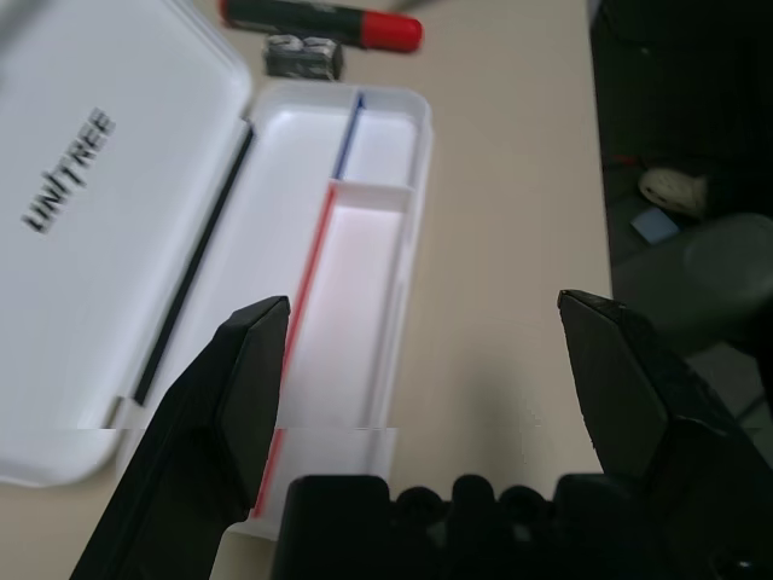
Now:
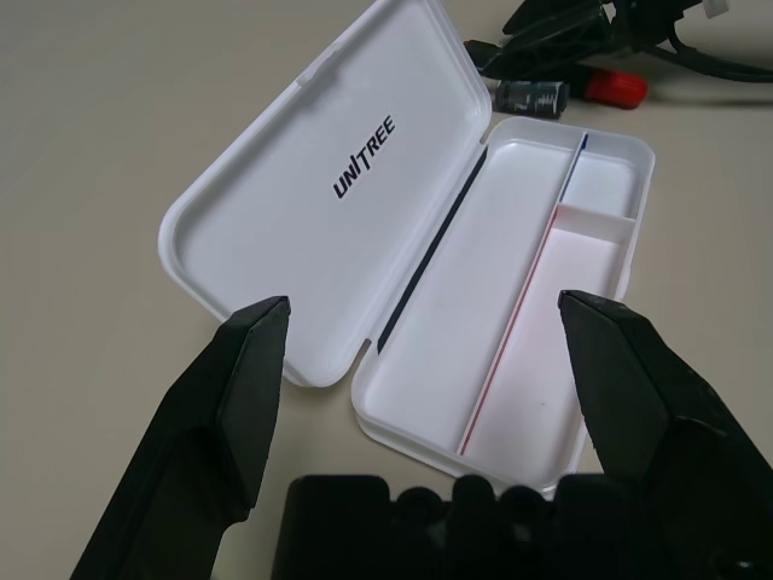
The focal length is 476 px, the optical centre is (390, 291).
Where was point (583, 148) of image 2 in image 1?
[361, 108]
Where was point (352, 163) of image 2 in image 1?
[48, 183]
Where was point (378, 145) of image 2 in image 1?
[89, 151]
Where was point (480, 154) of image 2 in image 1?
[241, 135]
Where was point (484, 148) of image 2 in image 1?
[249, 125]
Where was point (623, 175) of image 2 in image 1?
[407, 133]
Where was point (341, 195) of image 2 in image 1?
[40, 228]
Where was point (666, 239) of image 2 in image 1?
[453, 199]
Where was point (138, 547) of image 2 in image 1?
on the gripper
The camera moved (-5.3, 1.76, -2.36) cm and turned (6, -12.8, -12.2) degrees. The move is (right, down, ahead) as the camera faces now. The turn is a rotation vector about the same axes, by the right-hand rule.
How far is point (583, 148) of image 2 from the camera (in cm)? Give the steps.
Same point in image 1: (361, 108)
Lens distortion: small
Without the rotation = (361, 108) rotated by (-6, 12.8, 12.2) degrees = (500, 169)
Parallax in x = 500 - 583 = -83 px
Pixels from centre = 500 - 390 = 110 px
Depth = (focal length * move right - pixels from centre * move ahead) / parallax = (476 * (-5.3) - 110 * (-2.36)) / (-83) = (-2522.8 - (-259.6)) / (-83) = -2263.2 / (-83) = 27.3 cm
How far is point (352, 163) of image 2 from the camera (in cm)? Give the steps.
Same point in image 1: (48, 183)
Lens distortion: small
Without the rotation = (48, 183) rotated by (-6, 12.8, 12.2) degrees = (214, 194)
Parallax in x = 214 - 352 = -138 px
Pixels from centre = 214 - 390 = -176 px
Depth = (focal length * move right - pixels from centre * move ahead) / parallax = (476 * (-5.3) - (-176) * (-2.36)) / (-138) = (-2522.8 - 415.36) / (-138) = -2938.16 / (-138) = 21.3 cm
